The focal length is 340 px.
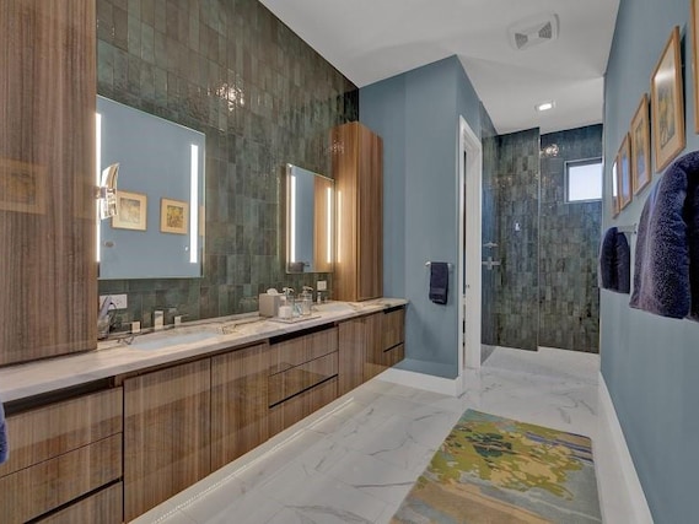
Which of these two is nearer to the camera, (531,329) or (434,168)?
(434,168)

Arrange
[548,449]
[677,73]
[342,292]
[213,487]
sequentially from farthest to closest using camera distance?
[342,292] → [548,449] → [213,487] → [677,73]

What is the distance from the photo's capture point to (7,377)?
0.99 meters

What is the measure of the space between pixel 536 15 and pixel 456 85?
71cm

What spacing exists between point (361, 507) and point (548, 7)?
3405 millimetres

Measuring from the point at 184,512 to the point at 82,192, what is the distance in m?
1.50

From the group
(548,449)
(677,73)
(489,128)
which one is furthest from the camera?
(489,128)

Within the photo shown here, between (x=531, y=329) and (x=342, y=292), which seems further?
(x=531, y=329)

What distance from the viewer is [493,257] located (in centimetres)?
456

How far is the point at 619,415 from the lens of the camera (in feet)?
7.09

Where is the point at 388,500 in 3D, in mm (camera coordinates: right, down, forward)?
(194, 1187, 1691)

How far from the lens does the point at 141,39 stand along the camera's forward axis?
1728mm

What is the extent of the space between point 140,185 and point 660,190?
205cm

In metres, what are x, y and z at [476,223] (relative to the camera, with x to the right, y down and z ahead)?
(1.38, -0.41, 3.72)

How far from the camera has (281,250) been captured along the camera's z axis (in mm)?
2579

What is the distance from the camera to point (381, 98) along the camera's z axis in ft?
11.3

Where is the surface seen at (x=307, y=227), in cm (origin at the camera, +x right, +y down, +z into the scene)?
(-35, -28, 280)

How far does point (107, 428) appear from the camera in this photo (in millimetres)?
1117

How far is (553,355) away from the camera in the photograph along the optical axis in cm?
444

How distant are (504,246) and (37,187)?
4.97 metres

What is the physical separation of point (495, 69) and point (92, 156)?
3.37m

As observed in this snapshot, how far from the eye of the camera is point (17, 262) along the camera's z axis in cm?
111

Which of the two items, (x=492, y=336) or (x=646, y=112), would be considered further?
(x=492, y=336)
